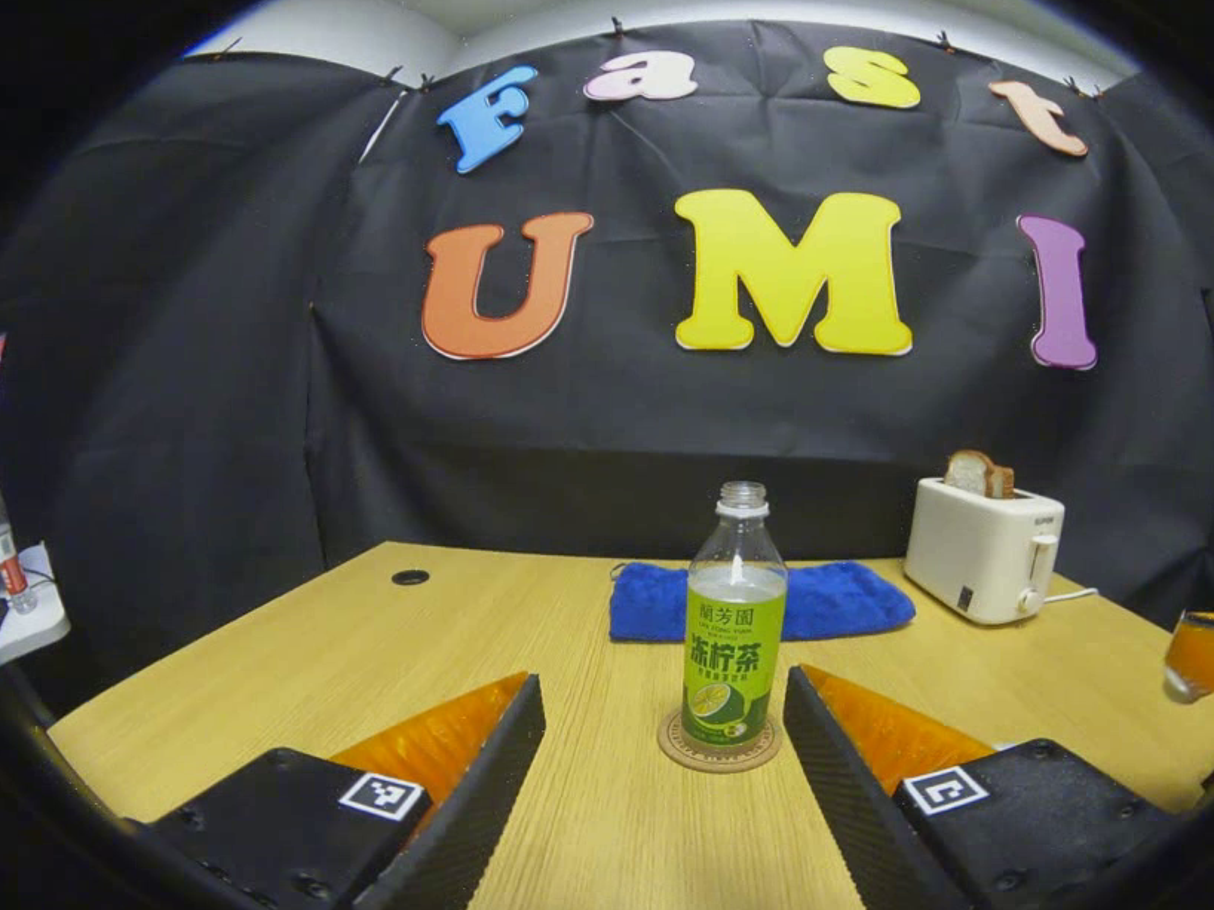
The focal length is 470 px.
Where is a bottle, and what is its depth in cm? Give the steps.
Location: (741, 578)
Edge pixels: (687, 612), (782, 617)
Span in the image = √((782 - 687)² + (617 - 612)²) = 95 px
True span ≈ 5.2 cm
Distance from the camera = focal length × true span / span in the image = 470 × 5.2 / 95 = 25.7 cm
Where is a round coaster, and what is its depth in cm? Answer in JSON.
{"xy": [689, 753], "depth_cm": 26.1}
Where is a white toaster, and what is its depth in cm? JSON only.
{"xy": [986, 541], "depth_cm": 39.8}
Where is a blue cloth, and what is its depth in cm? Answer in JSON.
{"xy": [840, 600], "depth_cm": 46.6}
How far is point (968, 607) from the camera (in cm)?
41.4
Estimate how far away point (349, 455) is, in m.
0.701
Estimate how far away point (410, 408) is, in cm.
66.1
